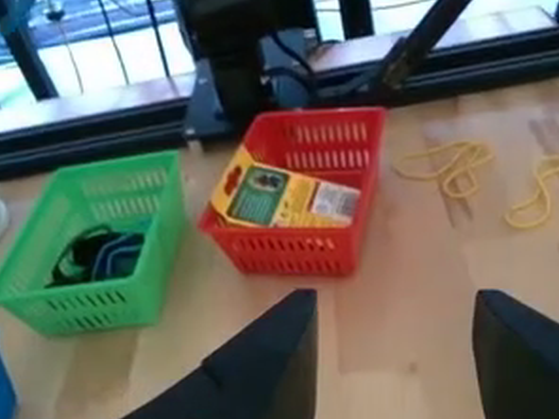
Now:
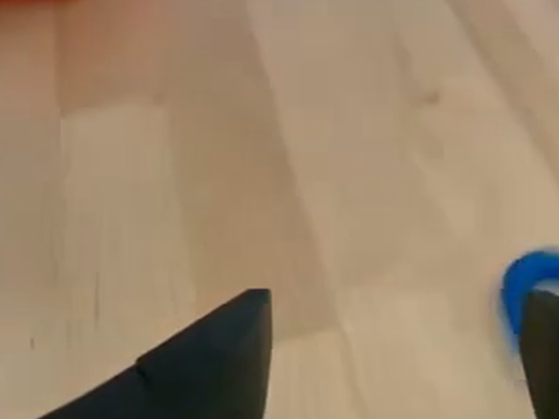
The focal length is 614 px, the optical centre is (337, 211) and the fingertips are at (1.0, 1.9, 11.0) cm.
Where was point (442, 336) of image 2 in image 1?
out of view
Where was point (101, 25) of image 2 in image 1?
[367, 301]
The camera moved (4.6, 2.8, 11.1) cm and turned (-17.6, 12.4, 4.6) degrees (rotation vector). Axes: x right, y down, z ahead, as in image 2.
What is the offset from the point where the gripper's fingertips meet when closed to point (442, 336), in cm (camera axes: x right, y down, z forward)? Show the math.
Same point in image 1: out of view, so can't triangulate
Estimated depth ≈ 20.7 cm
Right of the camera = (x - centre x) × depth / focal length = (442 - 337) × 20.7 / 614 = 3.5 cm
Down from the camera = (y - centre y) × depth / focal length = (336 - 211) × 20.7 / 614 = 4.2 cm
Offset = (right, down, depth) - fingertips = (3.5, 4.2, 20.7) - (1.0, 1.9, 11.0) = (2.5, 2.3, 9.7) cm
Would closing now pinch that exact spot? no
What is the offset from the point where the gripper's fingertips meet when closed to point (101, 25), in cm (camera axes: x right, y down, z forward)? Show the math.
Same point in image 1: (367, 301)
Lens distortion: small
Corrected for the turn = (367, 301) rotated by (17.6, -12.4, -4.6) degrees = (232, 113)
Parallax in x = 232 - 101 = 131 px
Pixels from centre = 232 - 337 = -105 px
Depth = (focal length × move right - pixels from centre × move ahead) / parallax = (614 × 4.6 - (-105) × 11.1) / 131 = (2824.4 - (-1165.5)) / 131 = 3989.9 / 131 = 30.5 cm
Right of the camera ≈ -11.9 cm
Down from the camera ≈ -9.3 cm
Offset = (right, down, depth) - fingertips = (-11.9, -9.3, 30.5) - (1.0, 1.9, 11.0) = (-12.9, -11.2, 19.5) cm
Would closing now pinch that exact spot? no
